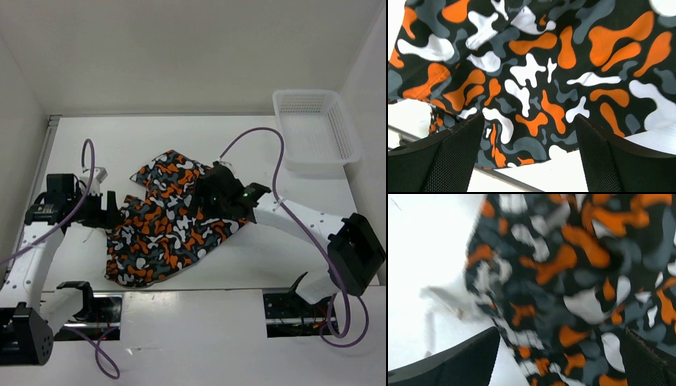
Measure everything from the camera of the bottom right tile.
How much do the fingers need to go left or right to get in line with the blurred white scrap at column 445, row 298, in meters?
My estimate is 0.116 meters left.
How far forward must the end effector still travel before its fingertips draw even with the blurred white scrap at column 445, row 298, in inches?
About 2.8 inches.
